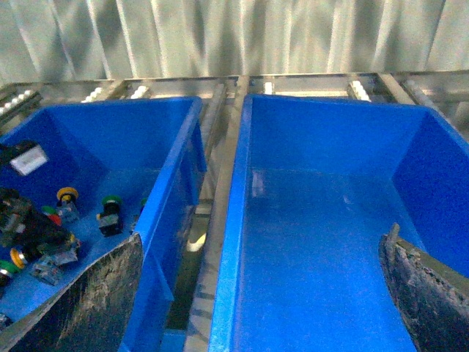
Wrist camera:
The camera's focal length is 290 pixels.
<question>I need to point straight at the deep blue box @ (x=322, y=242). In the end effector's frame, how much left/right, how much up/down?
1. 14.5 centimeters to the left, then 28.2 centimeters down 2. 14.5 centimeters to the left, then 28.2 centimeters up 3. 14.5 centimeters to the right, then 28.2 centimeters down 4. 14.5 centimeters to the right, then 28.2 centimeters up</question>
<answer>3.</answer>
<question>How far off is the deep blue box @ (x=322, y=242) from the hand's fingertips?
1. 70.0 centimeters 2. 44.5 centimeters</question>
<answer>2.</answer>
